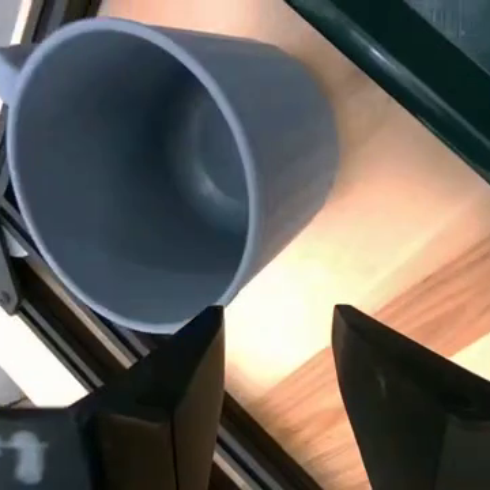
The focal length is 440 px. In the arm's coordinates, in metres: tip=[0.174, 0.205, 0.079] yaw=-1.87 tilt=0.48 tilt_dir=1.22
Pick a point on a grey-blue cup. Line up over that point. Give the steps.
Grey-blue cup: at (155, 177)
Where the gripper would land: (365, 233)
Gap right in the image ≈ -0.085 m
Gap up in the image ≈ 0.022 m
Image right, in the arm's axes = (cos(yaw), sin(yaw)) = (cos(-1.87), sin(-1.87)) = (-0.295, -0.956)
Image up, in the arm's axes = (-sin(yaw), cos(yaw)) = (0.956, -0.295)
Move = gap right × image right + gap up × image up = -0.085 × (-0.295, -0.956) + 0.022 × (0.956, -0.295) = (0.046, 0.075) m
New position = tip + move = (0.174, 0.205) + (0.046, 0.075) = (0.220, 0.280) m
Distance to move = √(0.046² + 0.075²) = 0.088 m
Lined up before the move (within 0.02 m)? 0.088 ≥ 0.02, so no
